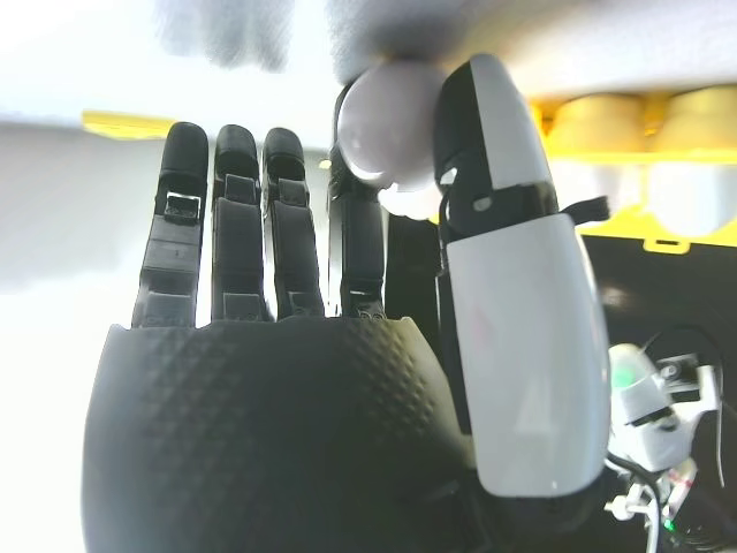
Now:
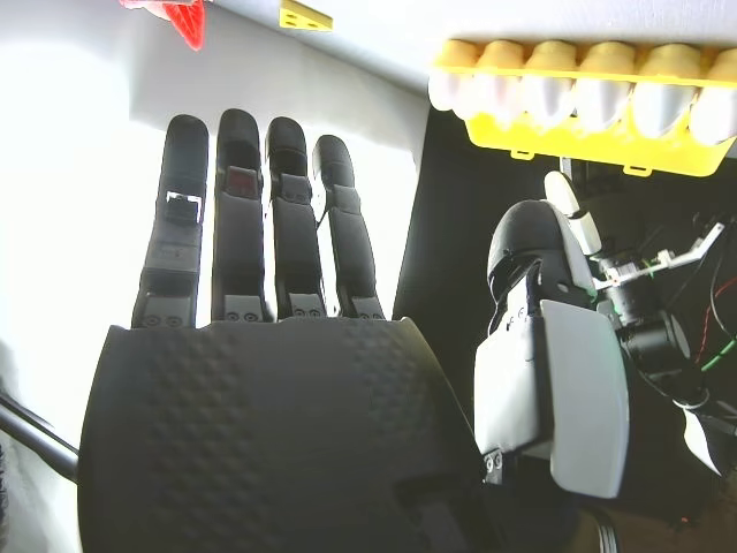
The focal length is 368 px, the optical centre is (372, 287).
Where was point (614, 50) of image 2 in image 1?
[597, 111]
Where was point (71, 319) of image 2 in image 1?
out of view
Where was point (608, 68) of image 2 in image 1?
[592, 146]
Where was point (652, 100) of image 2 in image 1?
[687, 192]
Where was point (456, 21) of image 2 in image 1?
[329, 100]
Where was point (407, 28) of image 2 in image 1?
[279, 114]
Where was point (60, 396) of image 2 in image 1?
out of view
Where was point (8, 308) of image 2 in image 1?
out of view
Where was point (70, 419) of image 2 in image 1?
out of view
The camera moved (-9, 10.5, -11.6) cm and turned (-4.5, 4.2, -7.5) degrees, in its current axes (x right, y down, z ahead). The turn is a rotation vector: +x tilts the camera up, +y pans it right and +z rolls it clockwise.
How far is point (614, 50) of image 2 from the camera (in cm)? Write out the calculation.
In image 1: (597, 111)
Lens distortion: too large to triangulate
Estimated depth ≈ 25.7 cm
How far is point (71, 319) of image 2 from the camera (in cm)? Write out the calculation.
In image 1: out of view, so can't triangulate
Estimated depth ≈ 34.4 cm
